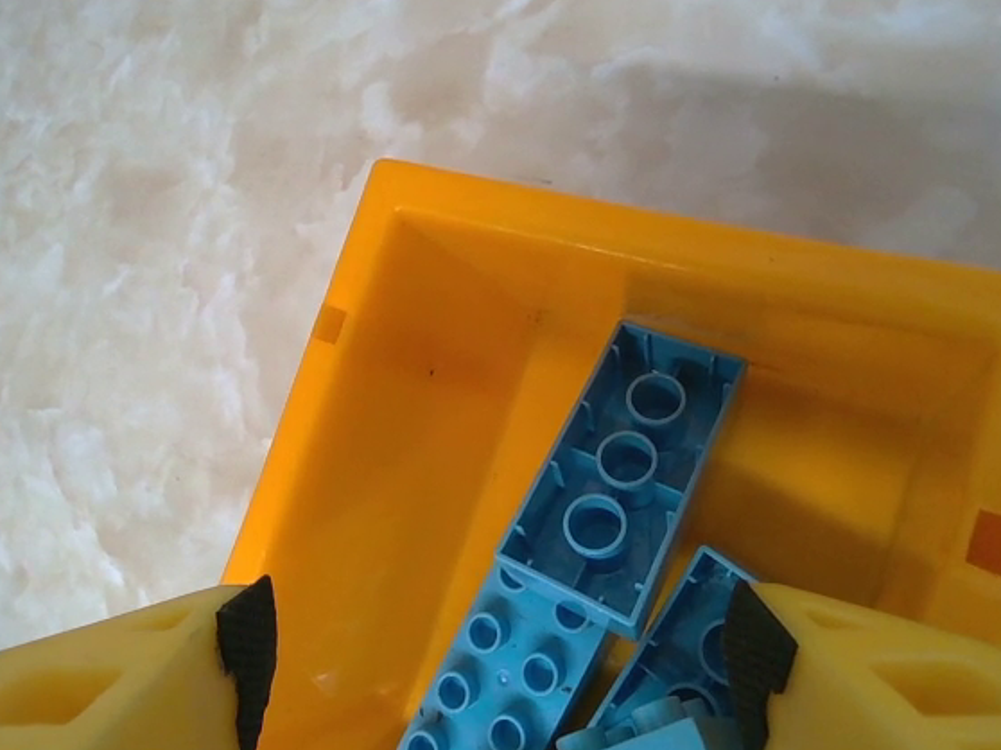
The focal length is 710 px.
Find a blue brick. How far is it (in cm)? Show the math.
Position in the image: (594, 526)
Endpoints: (566, 600), (681, 341)
Span in pixels = √((681 − 566)² + (600 − 341)²) = 283 px
True span ≈ 6.3 cm
Depth = focal length × true span / span in pixels = 710 × 6.3 / 283 = 15.8 cm
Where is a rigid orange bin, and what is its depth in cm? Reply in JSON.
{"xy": [885, 472], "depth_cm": 15.8}
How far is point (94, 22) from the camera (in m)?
0.34
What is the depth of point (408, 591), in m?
0.18
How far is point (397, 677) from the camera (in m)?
0.19
